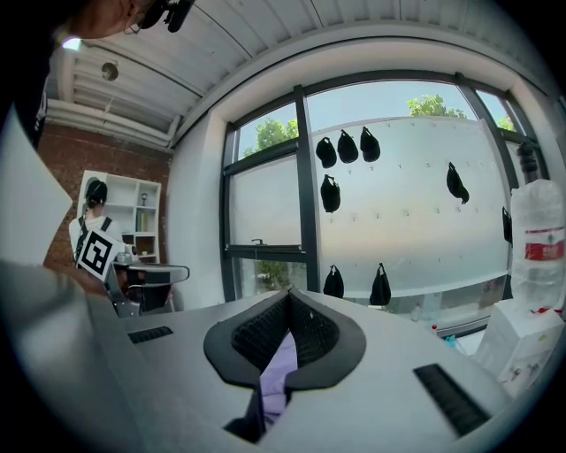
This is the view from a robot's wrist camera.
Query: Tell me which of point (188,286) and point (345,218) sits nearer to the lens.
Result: point (345,218)
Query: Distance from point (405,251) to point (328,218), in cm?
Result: 54.8cm
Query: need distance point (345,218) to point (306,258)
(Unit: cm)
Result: 37.1cm
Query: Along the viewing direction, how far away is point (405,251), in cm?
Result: 67.3cm
